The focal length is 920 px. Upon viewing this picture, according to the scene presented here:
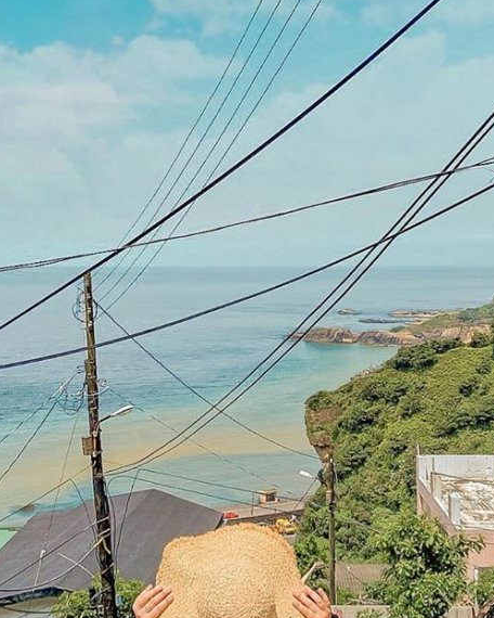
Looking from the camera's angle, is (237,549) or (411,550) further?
(411,550)

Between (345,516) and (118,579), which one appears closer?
(118,579)

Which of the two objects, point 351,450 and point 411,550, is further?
point 351,450

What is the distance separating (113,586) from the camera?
13945 mm

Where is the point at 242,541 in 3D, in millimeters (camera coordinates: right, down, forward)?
(-13, 605, 2408)

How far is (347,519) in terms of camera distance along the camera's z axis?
39.1 meters

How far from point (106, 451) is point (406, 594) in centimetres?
5509

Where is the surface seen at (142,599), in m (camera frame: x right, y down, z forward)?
(-0.27, 0.76, 2.42)

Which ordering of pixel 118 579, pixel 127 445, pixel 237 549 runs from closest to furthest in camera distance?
pixel 237 549 → pixel 118 579 → pixel 127 445

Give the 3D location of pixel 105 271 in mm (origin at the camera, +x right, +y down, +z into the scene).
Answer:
(-2896, -764, 18763)

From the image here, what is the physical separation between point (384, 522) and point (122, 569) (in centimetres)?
835

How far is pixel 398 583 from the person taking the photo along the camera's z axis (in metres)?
19.4

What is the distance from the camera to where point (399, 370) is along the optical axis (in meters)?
59.6

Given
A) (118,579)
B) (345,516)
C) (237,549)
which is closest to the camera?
(237,549)

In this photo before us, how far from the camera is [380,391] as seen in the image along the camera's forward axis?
57834 millimetres

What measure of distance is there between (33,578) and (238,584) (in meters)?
21.5

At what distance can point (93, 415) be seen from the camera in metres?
13.8

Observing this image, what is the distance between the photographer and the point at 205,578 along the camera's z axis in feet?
7.63

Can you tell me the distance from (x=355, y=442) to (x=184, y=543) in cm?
5336

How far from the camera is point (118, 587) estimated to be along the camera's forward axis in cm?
2199

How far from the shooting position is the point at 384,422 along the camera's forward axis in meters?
55.1

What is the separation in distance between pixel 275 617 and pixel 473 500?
27.2 meters

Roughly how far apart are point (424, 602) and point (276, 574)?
17738mm
